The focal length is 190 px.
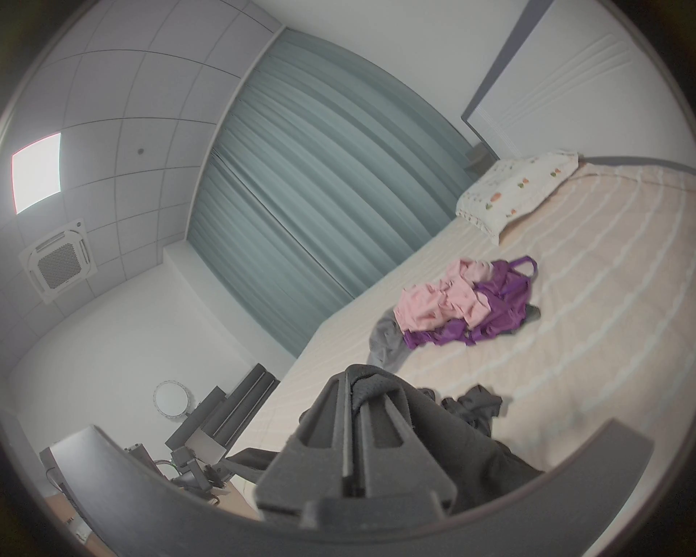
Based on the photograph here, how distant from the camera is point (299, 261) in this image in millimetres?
1979

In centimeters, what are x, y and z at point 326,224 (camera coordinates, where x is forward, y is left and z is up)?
(170.3, 19.9, 51.1)

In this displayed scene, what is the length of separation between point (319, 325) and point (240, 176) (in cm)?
198.7

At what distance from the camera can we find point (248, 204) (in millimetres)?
1875

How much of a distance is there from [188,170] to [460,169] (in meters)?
2.938

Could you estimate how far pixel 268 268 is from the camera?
217.8 cm

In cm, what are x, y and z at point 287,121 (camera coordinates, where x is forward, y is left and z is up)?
(137.2, 55.9, 145.4)

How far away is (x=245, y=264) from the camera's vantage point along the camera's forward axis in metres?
2.281

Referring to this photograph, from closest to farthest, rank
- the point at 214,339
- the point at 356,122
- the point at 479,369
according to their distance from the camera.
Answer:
the point at 479,369 < the point at 356,122 < the point at 214,339

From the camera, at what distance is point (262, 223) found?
1925 mm

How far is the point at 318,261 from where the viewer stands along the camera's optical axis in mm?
1905

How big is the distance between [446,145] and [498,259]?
4.145 feet

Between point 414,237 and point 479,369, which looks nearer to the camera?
point 479,369

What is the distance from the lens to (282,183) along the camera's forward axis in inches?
65.09

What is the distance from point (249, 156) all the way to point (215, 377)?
2.853 meters

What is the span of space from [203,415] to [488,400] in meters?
2.726

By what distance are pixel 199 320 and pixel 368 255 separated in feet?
8.897

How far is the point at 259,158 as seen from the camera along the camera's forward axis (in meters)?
1.603

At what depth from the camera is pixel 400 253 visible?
5.260 feet

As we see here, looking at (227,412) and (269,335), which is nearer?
(227,412)

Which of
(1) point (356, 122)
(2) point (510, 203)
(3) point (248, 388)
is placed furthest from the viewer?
(3) point (248, 388)

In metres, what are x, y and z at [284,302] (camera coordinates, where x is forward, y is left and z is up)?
(2.343, 0.822, -0.295)

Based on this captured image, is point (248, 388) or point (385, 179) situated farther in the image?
point (248, 388)
